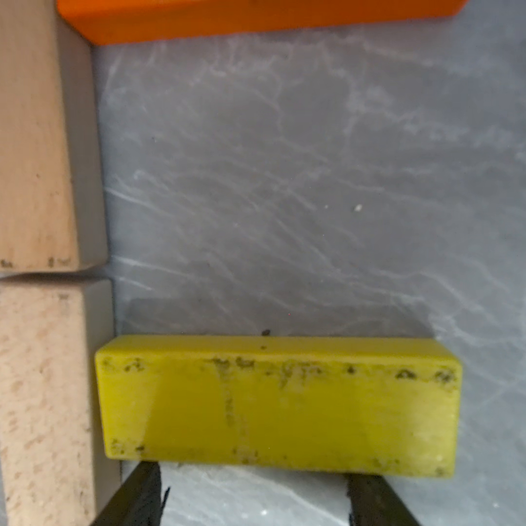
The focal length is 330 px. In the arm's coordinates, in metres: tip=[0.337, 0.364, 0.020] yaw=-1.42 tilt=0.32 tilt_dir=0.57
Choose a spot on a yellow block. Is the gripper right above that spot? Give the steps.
Yellow block: at (278, 406)
Going straight down, the gripper lands at: (260, 455)
Gap right in the image ~ 0.006 m
Gap up in the image ~ 0.026 m
Image right, in the arm's axes = (cos(yaw), sin(yaw)) = (cos(-1.42), sin(-1.42)) = (0.150, -0.989)
Image up, in the arm's axes = (-sin(yaw), cos(yaw)) = (0.989, 0.150)
Move = gap right * image right + gap up * image up = 0.006 * (0.150, -0.989) + 0.026 * (0.989, 0.150) = (0.027, -0.002) m
Goal = tip + move = (0.337, 0.364) + (0.027, -0.002) = (0.364, 0.362) m
Length of the move = sqrt(0.027**2 + (-0.002)**2) = 0.027 m
Lined up (within 0.02 m)? 0.027 >= 0.02, so no
